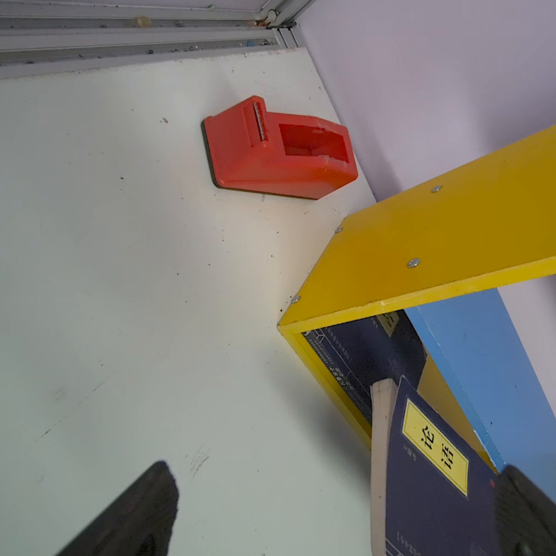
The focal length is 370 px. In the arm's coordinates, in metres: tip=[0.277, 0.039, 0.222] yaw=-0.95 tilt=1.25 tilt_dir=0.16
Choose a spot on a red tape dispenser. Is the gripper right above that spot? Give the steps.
Red tape dispenser: pixel (271, 152)
Spot straight below the gripper: (30, 495)
Gap right in the image ≈ 0.062 m
Gap up in the image ≈ 0.243 m
Image right, in the arm's axes = (cos(yaw), sin(yaw)) = (cos(-0.95), sin(-0.95)) = (0.582, -0.813)
Image up, in the arm's axes = (-sin(yaw), cos(yaw)) = (0.813, 0.582)
Move = gap right * image right + gap up * image up = 0.062 * (0.582, -0.813) + 0.243 * (0.813, 0.582) = (0.234, 0.091) m
Goal = tip + move = (0.277, 0.039) + (0.234, 0.091) = (0.511, 0.130) m
Distance to move = sqrt(0.234^2 + 0.091^2) = 0.251 m
Lined up (within 0.02 m)? 0.251 >= 0.02, so no
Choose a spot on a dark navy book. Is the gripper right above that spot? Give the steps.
Dark navy book: pixel (436, 549)
Spot straight below the gripper: (30, 495)
Gap right in the image ≈ 0.225 m
Gap up in the image ≈ -0.029 m
Image right, in the arm's axes = (cos(yaw), sin(yaw)) = (cos(-0.95), sin(-0.95)) = (0.582, -0.813)
Image up, in the arm's axes = (-sin(yaw), cos(yaw)) = (0.813, 0.582)
Move = gap right * image right + gap up * image up = 0.225 * (0.582, -0.813) + (-0.029) * (0.813, 0.582) = (0.107, -0.200) m
Goal = tip + move = (0.277, 0.039) + (0.107, -0.200) = (0.384, -0.161) m
Distance to move = sqrt(0.107^2 + (-0.200)^2) = 0.227 m
Lined up (within 0.02 m)? 0.227 >= 0.02, so no
